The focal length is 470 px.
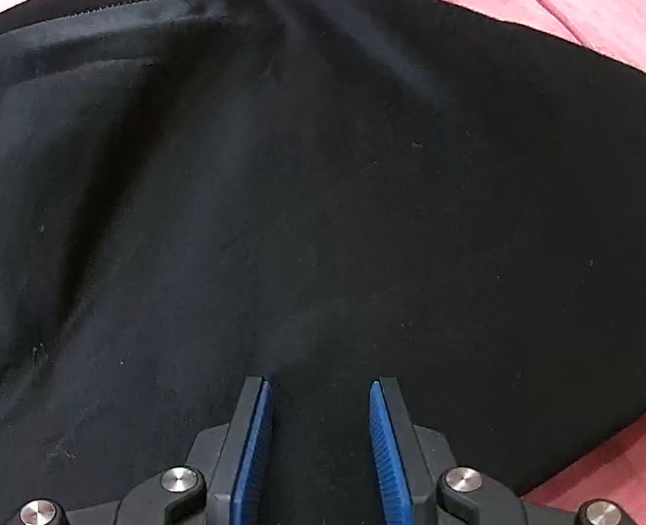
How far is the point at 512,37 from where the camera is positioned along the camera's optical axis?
0.661ft

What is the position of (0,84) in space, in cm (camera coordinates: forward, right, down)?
(13.0, -11.5, -6.4)

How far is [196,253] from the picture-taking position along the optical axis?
128 millimetres

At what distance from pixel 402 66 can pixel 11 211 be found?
14.8 cm

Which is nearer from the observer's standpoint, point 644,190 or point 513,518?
point 513,518

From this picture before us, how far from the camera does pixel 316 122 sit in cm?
15.2

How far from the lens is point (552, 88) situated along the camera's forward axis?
18.9cm

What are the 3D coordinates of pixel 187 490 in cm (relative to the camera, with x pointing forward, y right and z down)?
(7.0, -2.3, 3.9)

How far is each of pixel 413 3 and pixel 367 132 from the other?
0.089 meters

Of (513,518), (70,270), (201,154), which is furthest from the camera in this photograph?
(201,154)

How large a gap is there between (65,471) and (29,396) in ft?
0.075

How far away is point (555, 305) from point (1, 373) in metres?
0.167

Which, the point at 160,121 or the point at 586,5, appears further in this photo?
the point at 586,5

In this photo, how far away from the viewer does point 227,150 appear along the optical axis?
14.1cm

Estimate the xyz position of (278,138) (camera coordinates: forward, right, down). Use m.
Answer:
(0.146, -0.014, -0.040)

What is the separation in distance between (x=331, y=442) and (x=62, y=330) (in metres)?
0.078

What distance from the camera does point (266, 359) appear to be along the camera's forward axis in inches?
4.66

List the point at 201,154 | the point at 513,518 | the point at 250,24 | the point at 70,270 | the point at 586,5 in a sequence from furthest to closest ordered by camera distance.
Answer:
the point at 586,5 > the point at 250,24 > the point at 201,154 > the point at 70,270 > the point at 513,518

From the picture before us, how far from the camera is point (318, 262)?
13.1 centimetres

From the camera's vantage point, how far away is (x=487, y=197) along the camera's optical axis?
15.2 centimetres

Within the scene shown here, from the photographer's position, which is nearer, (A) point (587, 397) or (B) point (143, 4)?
(A) point (587, 397)

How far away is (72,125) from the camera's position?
125 mm

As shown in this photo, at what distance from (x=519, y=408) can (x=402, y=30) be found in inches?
6.08
